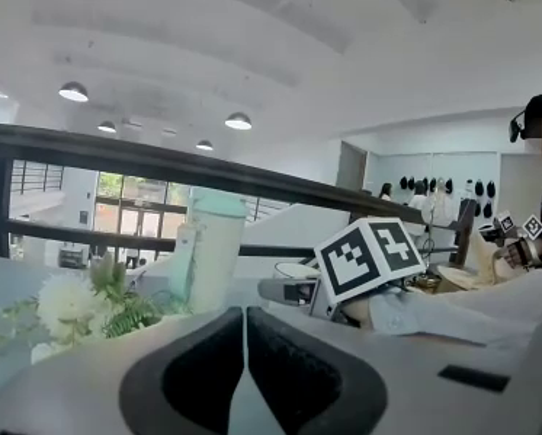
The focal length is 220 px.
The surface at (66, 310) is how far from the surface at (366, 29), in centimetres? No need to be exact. 408 centimetres
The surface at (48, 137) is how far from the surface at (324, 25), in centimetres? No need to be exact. 373 centimetres
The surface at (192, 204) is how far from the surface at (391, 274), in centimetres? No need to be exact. 23 centimetres
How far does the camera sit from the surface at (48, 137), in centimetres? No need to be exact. 31 centimetres
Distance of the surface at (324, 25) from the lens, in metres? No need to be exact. 2.58 metres
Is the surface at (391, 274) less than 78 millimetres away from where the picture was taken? no
